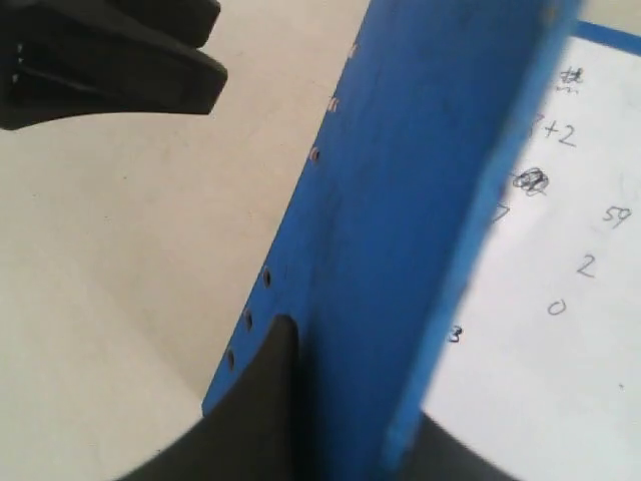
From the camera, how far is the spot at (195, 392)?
The spot at (195, 392) sits 8.6in from the camera.
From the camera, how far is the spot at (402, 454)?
The spot at (402, 454) sits 2.5in from the camera.
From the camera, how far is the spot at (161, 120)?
The spot at (161, 120) sits 11.9in from the camera.
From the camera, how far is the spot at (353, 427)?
The spot at (353, 427) sits 2.8in from the camera.
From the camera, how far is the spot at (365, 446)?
The spot at (365, 446) sits 2.6in from the camera.
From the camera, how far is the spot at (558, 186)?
The spot at (558, 186) sits 8.0in from the camera.
